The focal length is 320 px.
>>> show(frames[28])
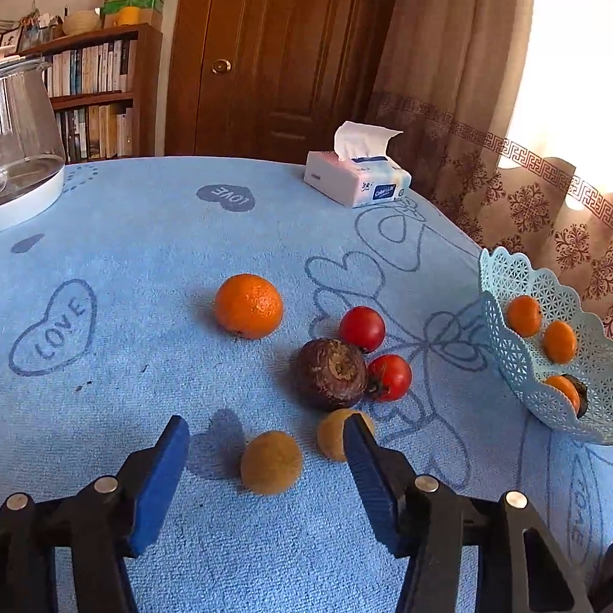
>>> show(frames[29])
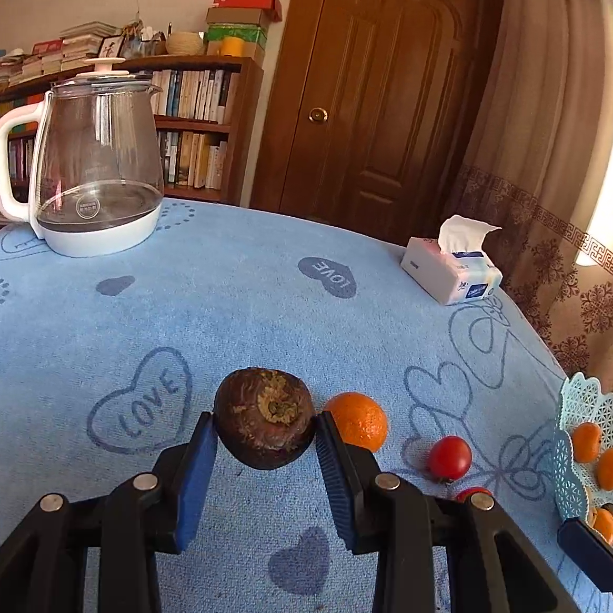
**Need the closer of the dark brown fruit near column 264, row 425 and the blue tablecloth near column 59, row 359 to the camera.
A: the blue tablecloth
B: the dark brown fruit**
B

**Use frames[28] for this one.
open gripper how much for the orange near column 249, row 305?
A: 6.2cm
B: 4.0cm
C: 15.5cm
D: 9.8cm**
B

